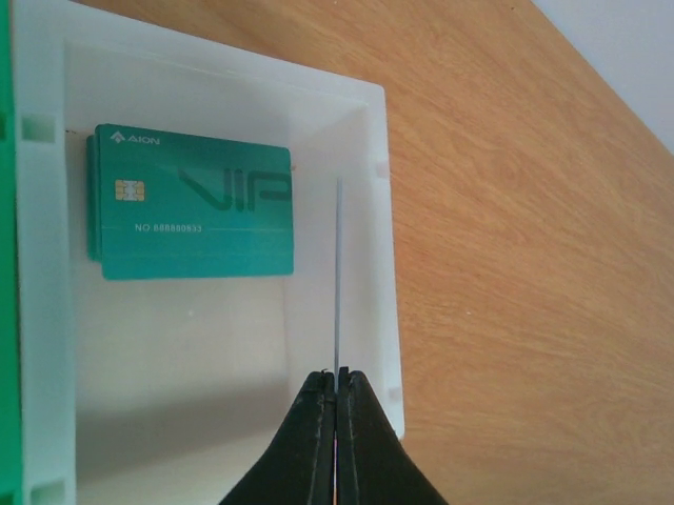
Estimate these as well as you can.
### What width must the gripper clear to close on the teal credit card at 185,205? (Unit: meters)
0.062 meters.

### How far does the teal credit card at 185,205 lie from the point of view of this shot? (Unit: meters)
0.179 meters.

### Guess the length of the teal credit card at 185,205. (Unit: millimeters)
89 millimeters.

